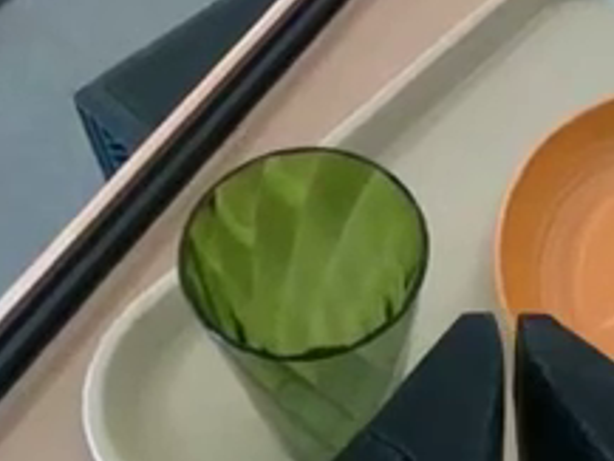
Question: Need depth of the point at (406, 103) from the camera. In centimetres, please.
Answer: I'd estimate 56.2 centimetres.

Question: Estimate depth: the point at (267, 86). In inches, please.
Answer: That's 23.5 inches.

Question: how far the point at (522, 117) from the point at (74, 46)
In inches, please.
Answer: 62.0 inches

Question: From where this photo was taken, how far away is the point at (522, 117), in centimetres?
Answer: Looks like 55.9 centimetres.

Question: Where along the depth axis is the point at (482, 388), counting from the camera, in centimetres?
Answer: That's 8.2 centimetres.

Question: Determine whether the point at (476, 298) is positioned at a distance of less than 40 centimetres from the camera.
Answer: no

